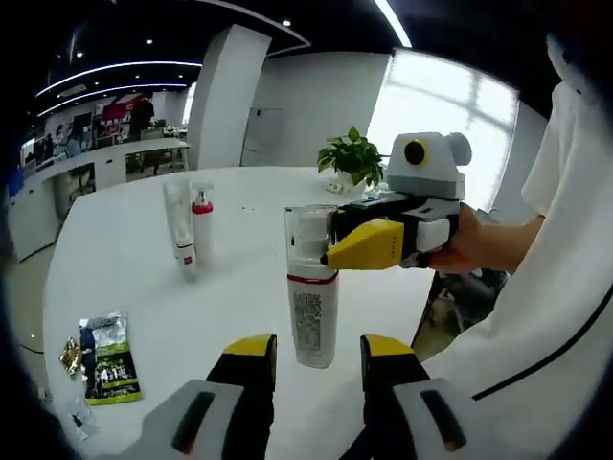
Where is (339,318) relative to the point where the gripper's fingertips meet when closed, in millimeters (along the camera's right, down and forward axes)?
(46, 88, 227)

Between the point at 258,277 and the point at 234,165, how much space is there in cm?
275.7

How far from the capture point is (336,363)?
0.268m

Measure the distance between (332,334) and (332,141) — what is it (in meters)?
1.227

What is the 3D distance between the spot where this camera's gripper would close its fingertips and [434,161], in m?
0.166

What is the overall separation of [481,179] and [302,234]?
2505 mm

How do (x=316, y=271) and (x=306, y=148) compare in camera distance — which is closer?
(x=316, y=271)

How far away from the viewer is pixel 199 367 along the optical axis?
0.658ft

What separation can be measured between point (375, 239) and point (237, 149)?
2.993 m

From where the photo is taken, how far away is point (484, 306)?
3.811 feet

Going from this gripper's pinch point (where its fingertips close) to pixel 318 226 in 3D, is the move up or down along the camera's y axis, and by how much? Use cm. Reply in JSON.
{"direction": "up", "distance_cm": 5.9}

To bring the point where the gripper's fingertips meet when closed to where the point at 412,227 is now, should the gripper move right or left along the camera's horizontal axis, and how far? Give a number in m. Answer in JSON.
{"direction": "right", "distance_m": 0.064}

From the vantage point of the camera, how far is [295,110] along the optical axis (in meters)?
2.592

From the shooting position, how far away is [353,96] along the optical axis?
82.97 inches

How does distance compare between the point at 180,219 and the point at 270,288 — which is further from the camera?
the point at 270,288

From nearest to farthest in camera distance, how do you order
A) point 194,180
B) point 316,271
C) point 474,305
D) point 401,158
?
point 316,271 < point 401,158 < point 194,180 < point 474,305

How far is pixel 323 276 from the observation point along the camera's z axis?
11.2cm

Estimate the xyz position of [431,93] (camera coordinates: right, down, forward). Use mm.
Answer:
(1372, -1772, 1611)

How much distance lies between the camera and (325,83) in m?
2.226

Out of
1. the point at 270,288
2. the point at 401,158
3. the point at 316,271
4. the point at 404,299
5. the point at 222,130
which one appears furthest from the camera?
the point at 222,130

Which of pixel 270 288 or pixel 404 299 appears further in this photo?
pixel 404 299

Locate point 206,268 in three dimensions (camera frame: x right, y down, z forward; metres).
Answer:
(-0.220, 0.052, 0.364)

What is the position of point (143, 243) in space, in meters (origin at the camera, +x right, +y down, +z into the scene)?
(-0.412, 0.002, 0.353)

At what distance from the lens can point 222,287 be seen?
33.9 centimetres

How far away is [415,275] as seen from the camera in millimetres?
549

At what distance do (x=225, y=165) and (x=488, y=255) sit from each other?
117.46 inches

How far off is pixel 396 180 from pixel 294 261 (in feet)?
0.462
